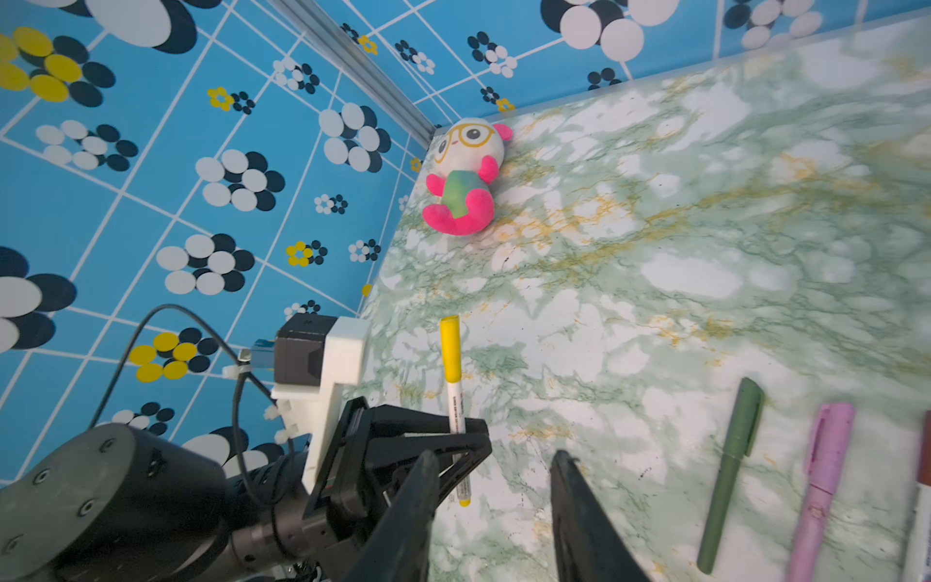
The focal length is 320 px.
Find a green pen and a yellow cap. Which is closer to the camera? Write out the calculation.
Green pen: at (748, 407), depth: about 25.1 cm
Yellow cap: at (451, 346), depth: about 20.6 cm
Depths: 20.6 < 25.1
Answer: yellow cap
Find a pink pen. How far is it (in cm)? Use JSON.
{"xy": [835, 417], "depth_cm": 22.2}
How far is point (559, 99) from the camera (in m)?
0.540
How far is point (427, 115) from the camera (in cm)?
73.4
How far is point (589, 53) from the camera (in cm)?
46.3
